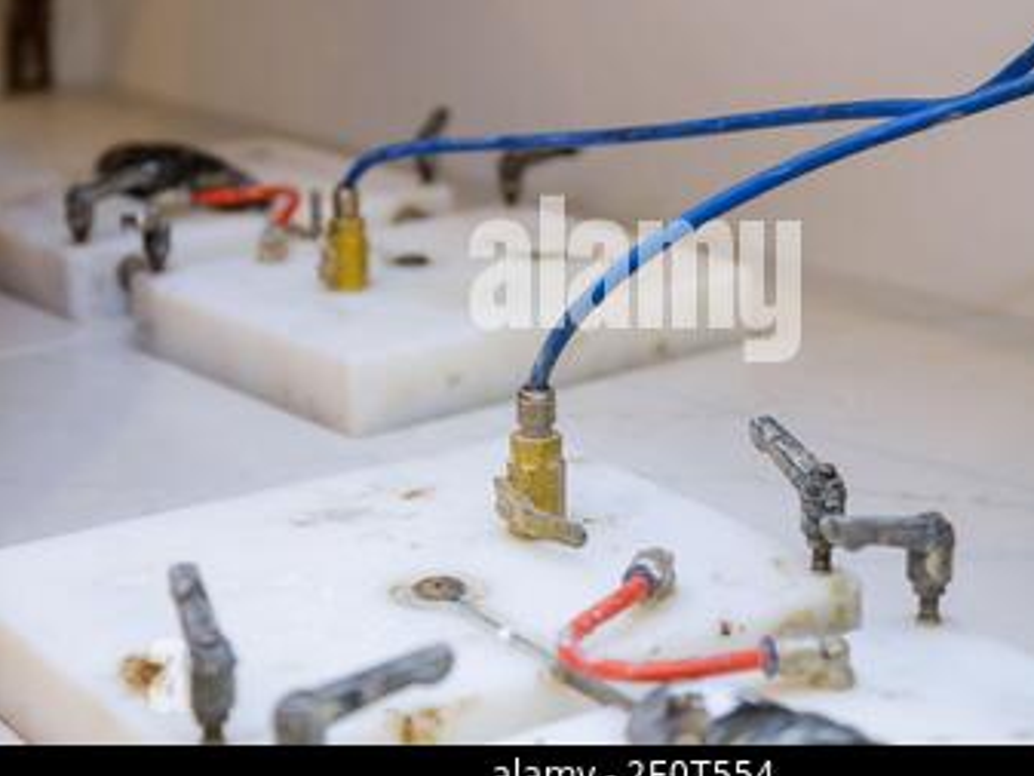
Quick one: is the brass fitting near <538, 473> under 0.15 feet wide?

yes

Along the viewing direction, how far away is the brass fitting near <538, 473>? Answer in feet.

Estimated at 5 feet.

